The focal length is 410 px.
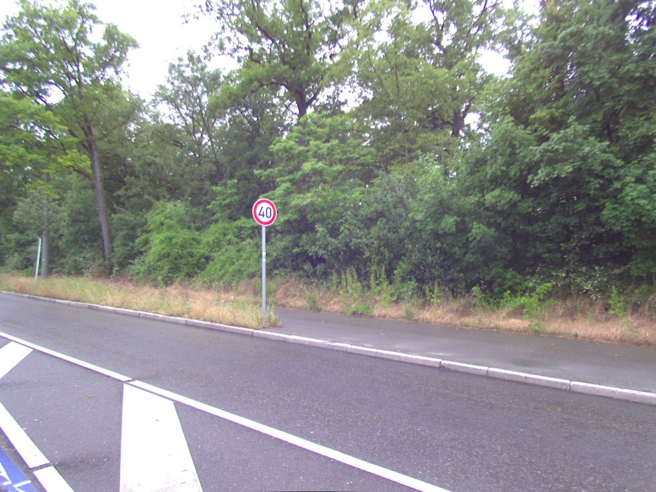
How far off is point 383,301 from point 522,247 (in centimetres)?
588

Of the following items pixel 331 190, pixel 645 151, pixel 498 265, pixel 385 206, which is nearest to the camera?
pixel 645 151

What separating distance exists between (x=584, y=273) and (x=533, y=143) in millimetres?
3501

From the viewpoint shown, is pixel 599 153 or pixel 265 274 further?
pixel 265 274

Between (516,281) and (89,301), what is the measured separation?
520 inches

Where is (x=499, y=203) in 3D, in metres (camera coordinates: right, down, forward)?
(4.58, -1.12, 11.13)

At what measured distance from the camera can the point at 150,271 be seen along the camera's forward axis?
20608 mm

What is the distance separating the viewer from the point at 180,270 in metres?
20.3

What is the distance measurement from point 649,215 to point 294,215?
10.4 metres

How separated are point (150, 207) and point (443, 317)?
922 inches

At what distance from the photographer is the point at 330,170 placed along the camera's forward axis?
16313mm

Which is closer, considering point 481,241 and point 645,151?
point 645,151

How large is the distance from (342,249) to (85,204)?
2558 centimetres

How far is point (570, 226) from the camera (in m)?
11.0

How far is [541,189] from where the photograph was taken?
12.5 metres

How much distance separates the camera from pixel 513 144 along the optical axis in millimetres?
10825

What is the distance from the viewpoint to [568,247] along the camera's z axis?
10587mm

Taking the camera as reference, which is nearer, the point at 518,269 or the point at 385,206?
the point at 518,269

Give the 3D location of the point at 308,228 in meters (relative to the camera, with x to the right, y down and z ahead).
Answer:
(-0.78, -0.68, 15.92)

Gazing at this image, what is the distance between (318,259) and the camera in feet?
53.3

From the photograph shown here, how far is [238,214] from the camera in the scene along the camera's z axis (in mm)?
27391

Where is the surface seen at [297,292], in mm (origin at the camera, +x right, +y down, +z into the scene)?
(-1122, 1653, 14891)

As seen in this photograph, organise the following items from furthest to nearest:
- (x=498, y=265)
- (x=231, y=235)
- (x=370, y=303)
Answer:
(x=231, y=235)
(x=370, y=303)
(x=498, y=265)
